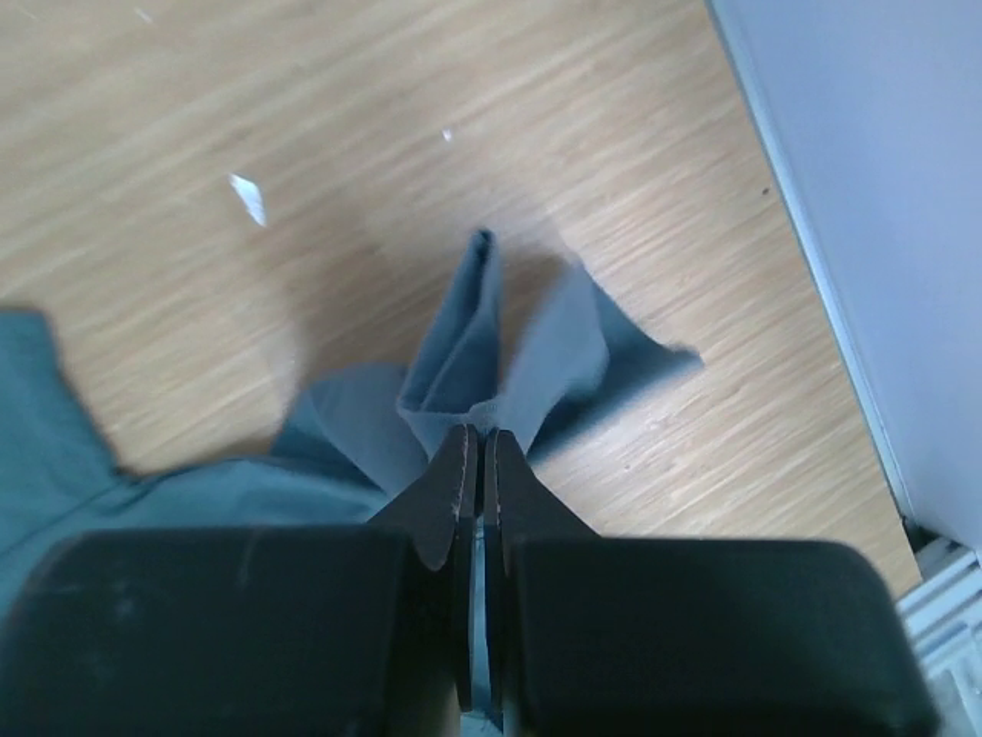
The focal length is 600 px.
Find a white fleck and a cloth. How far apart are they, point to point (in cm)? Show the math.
White fleck: pixel (247, 191), depth ≈ 33.3 cm
Cloth: pixel (362, 430), depth ≈ 34.5 cm
Difference in the image plane ≈ 14.8 cm
Depth difference = 34.5 - 33.3 = 1.2 cm
Total distance = √(difference in the image plane² + depth difference²) = √(14.8² + 1.2²) = 14.8 cm
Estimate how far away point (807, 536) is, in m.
0.465
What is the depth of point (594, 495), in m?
0.416
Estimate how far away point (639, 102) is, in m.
0.372
